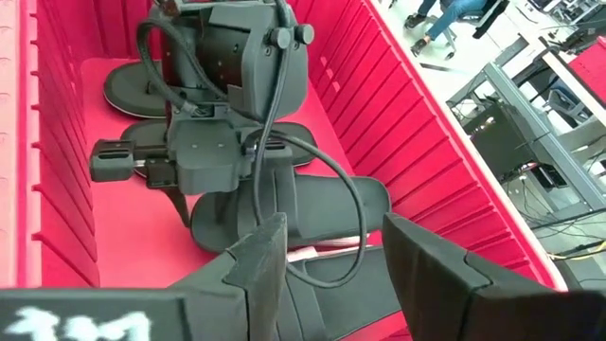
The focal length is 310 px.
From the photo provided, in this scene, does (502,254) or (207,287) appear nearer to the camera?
(207,287)

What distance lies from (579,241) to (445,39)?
2557 mm

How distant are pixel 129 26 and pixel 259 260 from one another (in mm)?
505

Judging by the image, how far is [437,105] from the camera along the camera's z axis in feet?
1.28

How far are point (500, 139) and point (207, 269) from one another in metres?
2.51

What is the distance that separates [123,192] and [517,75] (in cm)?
289.4

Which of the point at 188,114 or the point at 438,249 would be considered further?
the point at 188,114

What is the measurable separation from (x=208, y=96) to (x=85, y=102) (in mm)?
279

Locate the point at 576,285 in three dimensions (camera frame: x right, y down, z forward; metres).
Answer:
(1.861, 0.769, 2.071)

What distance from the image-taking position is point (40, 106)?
0.705 ft

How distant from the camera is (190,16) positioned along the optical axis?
0.719 feet

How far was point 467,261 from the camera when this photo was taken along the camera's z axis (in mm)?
68

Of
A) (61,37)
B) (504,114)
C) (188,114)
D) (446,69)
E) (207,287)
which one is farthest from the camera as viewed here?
(446,69)

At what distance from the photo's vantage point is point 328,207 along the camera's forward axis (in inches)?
14.30

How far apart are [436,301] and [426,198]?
376 millimetres

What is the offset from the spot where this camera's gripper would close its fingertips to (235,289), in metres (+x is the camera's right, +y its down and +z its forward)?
(-0.023, 0.003, -0.052)

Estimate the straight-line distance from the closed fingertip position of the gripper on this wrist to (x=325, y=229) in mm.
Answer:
244

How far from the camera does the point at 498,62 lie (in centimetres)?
237.0

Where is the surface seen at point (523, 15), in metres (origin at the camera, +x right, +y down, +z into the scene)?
(2.299, -1.654, 3.174)

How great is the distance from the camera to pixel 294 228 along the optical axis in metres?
0.32

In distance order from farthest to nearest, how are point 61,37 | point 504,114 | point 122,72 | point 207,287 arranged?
1. point 504,114
2. point 122,72
3. point 61,37
4. point 207,287

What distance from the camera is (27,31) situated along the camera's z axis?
0.24 metres

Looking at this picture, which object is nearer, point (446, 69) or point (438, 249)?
point (438, 249)

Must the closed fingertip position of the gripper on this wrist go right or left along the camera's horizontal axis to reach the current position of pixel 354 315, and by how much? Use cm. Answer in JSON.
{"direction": "right", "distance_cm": 4.1}

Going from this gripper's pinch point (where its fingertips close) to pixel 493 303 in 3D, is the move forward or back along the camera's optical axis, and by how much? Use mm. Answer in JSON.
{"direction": "back", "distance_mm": 57}

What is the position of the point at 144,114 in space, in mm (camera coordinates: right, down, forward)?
(-228, -84, 433)

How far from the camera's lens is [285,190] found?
33.7 centimetres
